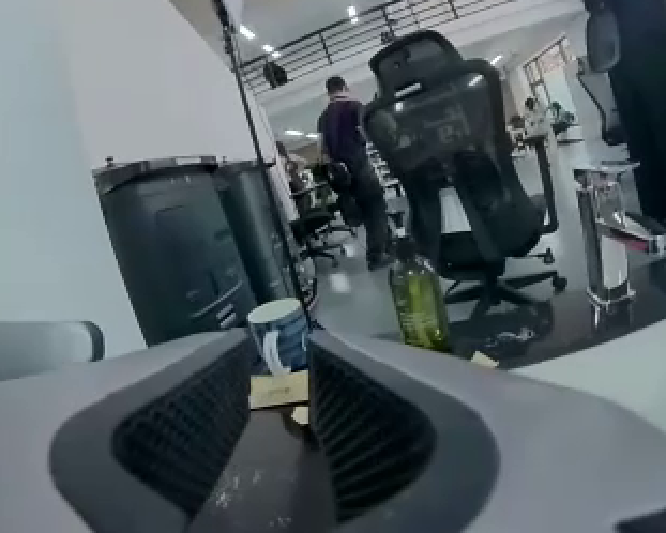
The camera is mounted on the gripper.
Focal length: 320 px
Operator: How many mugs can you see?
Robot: There is one mug.
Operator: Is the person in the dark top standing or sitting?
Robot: The person in the dark top is standing.
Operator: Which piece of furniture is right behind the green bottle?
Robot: A black office chair with a mesh back is behind the green bottle.
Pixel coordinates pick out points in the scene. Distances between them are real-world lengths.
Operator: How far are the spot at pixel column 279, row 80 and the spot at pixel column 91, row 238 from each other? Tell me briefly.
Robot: roughly 5.85 metres
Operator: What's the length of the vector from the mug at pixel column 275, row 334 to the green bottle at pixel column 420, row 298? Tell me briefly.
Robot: approx 0.18 metres
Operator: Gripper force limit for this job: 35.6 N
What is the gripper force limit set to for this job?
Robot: 35.6 N
